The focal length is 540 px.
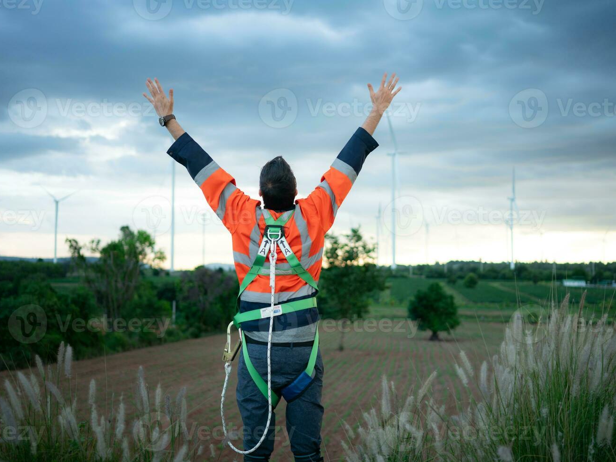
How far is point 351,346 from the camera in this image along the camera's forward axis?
2646cm

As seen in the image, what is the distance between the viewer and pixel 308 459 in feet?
11.3

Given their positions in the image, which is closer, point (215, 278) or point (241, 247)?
point (241, 247)

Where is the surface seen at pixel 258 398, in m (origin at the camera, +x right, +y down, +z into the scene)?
(-0.31, 1.05, 3.37)

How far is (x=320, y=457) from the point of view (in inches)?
138

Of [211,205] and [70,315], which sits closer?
[211,205]

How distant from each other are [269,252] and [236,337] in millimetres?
27973

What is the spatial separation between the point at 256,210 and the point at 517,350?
220cm

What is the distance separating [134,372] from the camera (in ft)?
55.2

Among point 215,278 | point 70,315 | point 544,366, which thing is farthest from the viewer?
point 215,278

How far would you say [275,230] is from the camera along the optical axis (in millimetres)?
3362

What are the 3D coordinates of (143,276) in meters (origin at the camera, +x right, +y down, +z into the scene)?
(-8.68, 2.40, 28.34)

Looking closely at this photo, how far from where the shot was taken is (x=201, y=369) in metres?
17.9

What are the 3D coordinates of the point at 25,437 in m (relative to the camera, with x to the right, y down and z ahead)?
(-1.91, 1.39, 3.63)

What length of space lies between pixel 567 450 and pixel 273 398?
5.78 feet

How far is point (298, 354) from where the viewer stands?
11.1 feet

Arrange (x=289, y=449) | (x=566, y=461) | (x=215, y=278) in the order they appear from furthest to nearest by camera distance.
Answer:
1. (x=215, y=278)
2. (x=289, y=449)
3. (x=566, y=461)

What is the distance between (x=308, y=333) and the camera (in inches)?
134

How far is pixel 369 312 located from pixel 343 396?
12.9 metres

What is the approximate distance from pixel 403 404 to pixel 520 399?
197 centimetres

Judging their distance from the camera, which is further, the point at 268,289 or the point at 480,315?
the point at 480,315

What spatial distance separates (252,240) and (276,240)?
0.17m

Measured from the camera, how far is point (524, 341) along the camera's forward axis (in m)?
4.03
